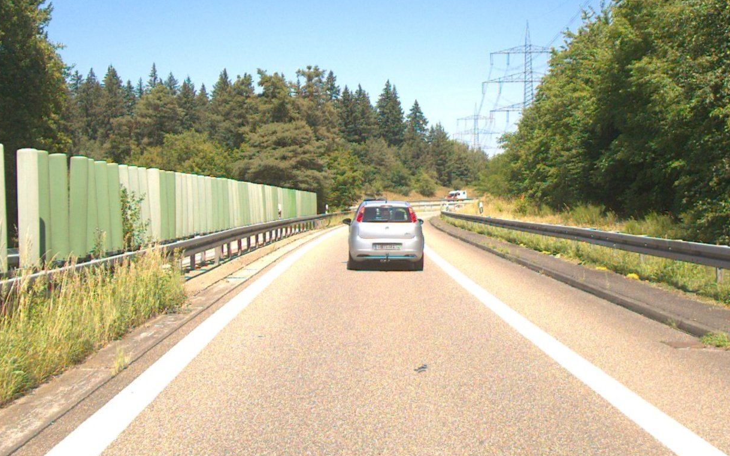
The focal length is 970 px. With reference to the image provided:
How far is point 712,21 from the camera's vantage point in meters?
25.1

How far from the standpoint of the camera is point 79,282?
1006 cm

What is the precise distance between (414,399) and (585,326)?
500 cm

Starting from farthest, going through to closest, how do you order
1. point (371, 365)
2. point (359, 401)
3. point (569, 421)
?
point (371, 365)
point (359, 401)
point (569, 421)

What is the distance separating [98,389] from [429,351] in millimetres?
3444

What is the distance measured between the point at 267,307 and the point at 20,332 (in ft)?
19.2

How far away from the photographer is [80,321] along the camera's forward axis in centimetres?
905

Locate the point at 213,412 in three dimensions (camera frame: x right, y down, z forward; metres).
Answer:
(-1.07, 1.24, 6.91)

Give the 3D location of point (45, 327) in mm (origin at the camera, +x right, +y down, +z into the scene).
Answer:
(-2781, 819, 8497)

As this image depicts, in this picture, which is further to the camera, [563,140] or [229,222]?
[563,140]

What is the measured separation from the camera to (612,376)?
28.9 feet

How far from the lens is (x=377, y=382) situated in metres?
8.07

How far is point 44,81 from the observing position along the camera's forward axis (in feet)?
121

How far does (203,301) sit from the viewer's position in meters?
14.1

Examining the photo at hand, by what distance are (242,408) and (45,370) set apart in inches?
74.6

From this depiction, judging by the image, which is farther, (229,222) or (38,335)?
(229,222)

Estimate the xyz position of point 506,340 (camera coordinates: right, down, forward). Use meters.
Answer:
(1.57, 1.18, 10.72)

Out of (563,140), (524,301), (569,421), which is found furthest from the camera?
(563,140)

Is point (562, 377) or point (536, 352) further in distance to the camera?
point (536, 352)

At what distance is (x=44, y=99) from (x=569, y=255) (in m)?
23.1

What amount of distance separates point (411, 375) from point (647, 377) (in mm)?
2057

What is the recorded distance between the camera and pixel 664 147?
123ft

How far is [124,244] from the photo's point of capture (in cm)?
1399
